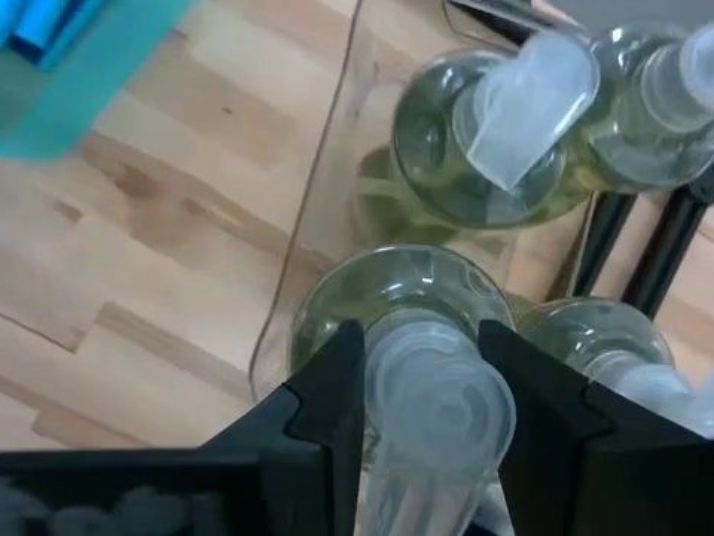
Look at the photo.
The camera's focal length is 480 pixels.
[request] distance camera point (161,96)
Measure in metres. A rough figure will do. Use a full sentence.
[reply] The z-distance from the camera to point (161,96) is 0.35 metres.
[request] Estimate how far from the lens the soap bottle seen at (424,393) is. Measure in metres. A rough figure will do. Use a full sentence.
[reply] Seen from the camera, the soap bottle seen at (424,393) lies at a depth of 0.08 metres.
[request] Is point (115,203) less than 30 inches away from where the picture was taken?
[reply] Yes
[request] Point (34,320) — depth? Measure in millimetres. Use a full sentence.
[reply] The range from the camera to point (34,320) is 342 millimetres.
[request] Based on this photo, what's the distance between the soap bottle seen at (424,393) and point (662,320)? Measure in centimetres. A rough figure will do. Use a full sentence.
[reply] The straight-line distance between the soap bottle seen at (424,393) and point (662,320) is 38 centimetres.
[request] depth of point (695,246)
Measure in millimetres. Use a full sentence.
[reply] The distance between the lens and point (695,246) is 376 millimetres.
